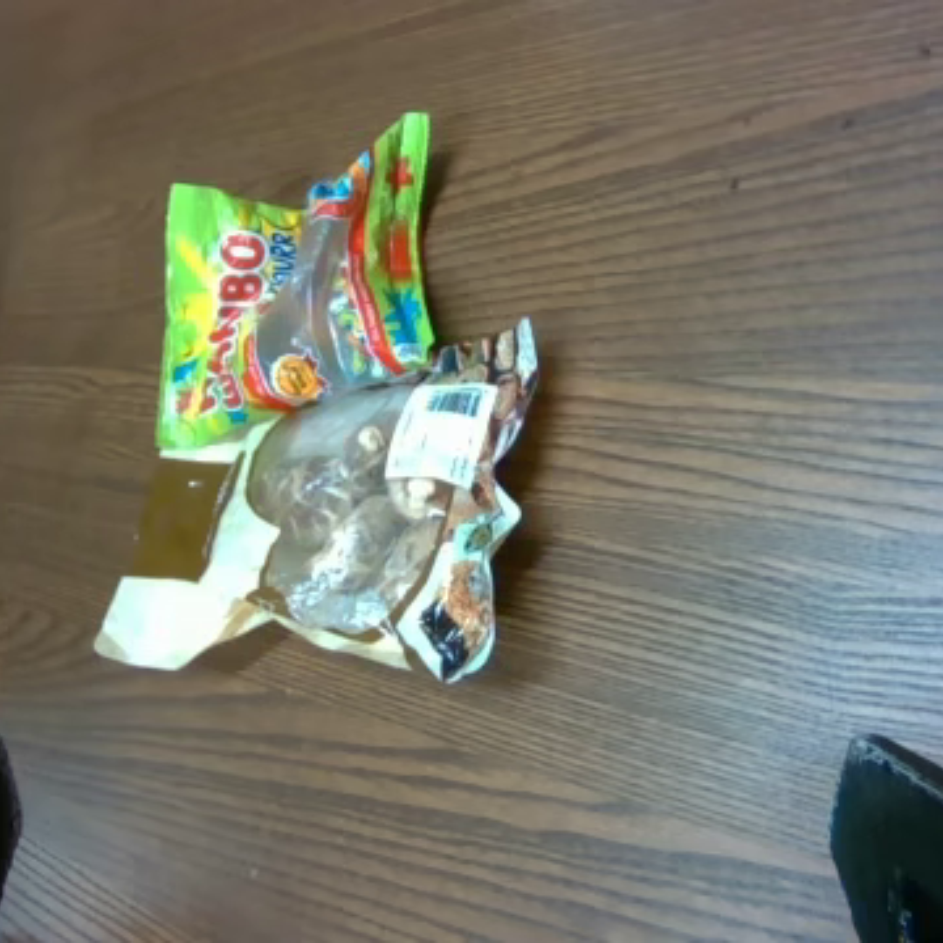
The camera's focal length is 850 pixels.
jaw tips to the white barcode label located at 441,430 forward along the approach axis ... 25.7 cm
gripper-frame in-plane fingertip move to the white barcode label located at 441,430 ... 0.8 cm to the right, 6.2 cm down
